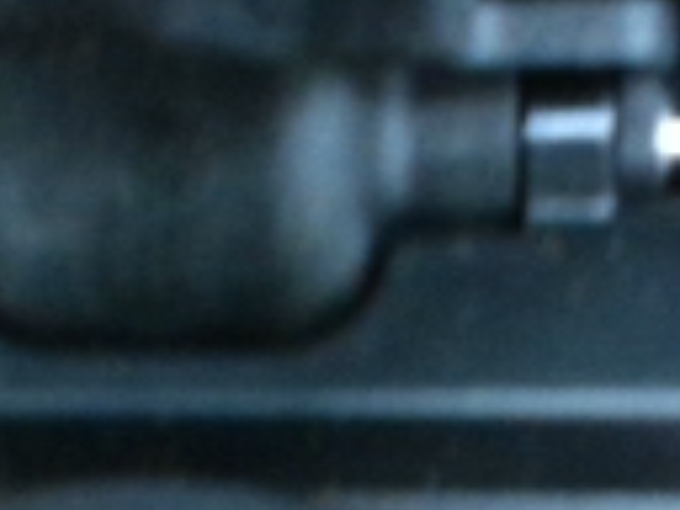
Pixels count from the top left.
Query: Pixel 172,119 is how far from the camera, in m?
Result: about 0.082 meters
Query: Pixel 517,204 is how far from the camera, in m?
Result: about 0.088 meters
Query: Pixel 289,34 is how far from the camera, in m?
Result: about 0.059 meters
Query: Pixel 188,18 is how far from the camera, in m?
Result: about 0.060 meters
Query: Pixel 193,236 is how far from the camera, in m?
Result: about 0.083 meters
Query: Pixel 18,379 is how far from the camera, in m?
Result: about 0.085 meters
